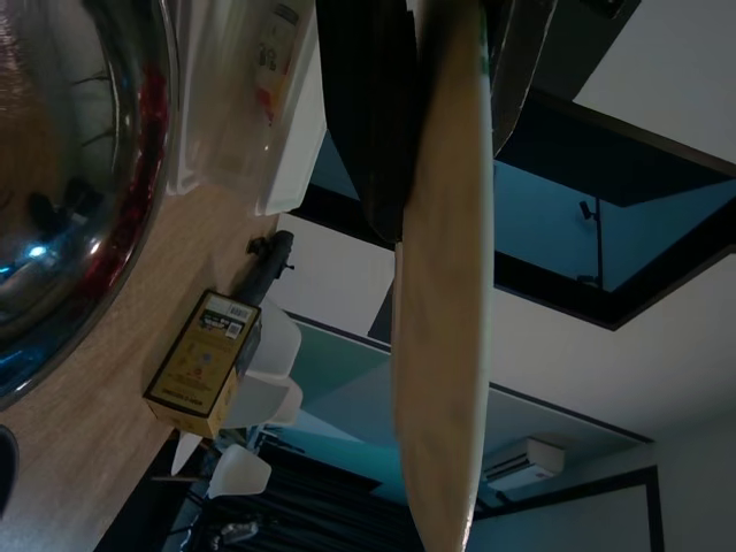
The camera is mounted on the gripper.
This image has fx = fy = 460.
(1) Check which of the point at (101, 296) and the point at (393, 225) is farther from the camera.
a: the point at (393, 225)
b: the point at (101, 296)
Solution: b
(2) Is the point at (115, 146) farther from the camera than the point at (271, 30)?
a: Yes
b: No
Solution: b
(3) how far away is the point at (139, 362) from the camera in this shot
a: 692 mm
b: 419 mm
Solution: b
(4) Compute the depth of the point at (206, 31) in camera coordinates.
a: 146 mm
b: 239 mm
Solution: b
